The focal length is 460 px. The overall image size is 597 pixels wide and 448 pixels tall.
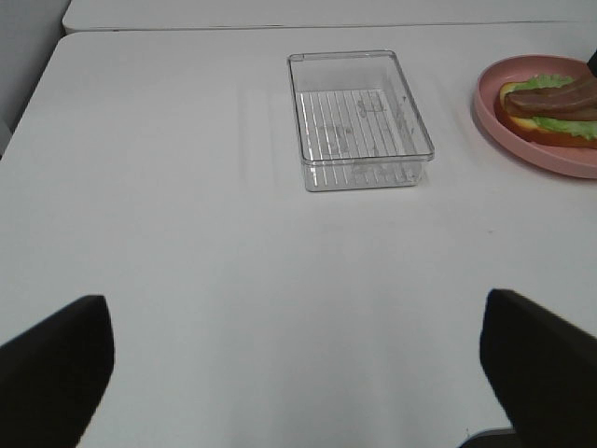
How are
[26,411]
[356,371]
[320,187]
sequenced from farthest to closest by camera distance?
[320,187] > [356,371] > [26,411]

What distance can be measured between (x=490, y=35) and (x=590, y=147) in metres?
0.248

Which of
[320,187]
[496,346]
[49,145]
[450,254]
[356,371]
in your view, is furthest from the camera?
[49,145]

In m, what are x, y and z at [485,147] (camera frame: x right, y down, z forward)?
(0.215, -0.063, 0.526)

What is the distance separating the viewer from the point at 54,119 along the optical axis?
55.1cm

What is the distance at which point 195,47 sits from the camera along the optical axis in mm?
656

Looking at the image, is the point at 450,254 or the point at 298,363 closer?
the point at 298,363

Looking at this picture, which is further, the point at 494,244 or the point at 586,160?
the point at 586,160

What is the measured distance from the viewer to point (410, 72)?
2.042 ft

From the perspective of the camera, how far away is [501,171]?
0.503 metres

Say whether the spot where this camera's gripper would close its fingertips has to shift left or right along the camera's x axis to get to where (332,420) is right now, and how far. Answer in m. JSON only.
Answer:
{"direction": "right", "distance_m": 0.026}

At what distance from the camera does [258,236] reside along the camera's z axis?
44.2cm

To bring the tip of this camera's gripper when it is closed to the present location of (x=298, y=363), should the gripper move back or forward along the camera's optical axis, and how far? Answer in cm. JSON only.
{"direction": "forward", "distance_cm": 24.0}

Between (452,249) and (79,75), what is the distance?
0.511 meters

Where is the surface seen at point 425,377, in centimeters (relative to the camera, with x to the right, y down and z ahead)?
(9.9, 13.3, 35.5)

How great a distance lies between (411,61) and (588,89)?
21.5 centimetres

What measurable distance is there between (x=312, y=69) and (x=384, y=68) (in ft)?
0.298

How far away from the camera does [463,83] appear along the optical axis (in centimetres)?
60.6

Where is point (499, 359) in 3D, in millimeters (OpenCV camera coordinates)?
(49, 38, 113)

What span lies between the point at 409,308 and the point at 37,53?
0.595 meters

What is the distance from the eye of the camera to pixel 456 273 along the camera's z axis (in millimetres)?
417

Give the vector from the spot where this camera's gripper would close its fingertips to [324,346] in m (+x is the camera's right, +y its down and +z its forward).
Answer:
(0.022, 0.083, 0.249)

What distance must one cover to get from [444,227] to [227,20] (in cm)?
46.6

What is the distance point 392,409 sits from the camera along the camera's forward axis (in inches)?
13.36

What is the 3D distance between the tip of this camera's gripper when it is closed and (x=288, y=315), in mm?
274

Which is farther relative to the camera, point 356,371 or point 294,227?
point 294,227

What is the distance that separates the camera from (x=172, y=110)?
1.852 ft
